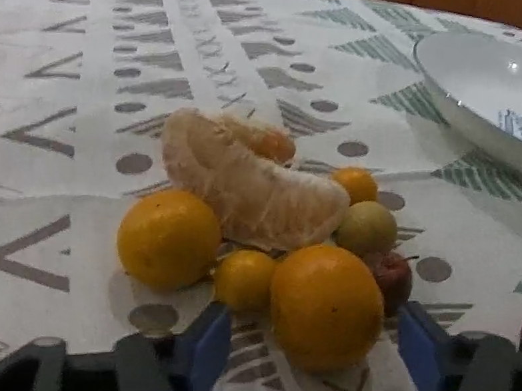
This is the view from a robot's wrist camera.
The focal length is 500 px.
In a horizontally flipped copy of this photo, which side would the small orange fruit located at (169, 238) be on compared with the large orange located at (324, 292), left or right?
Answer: Right
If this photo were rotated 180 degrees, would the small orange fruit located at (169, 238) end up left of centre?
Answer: No
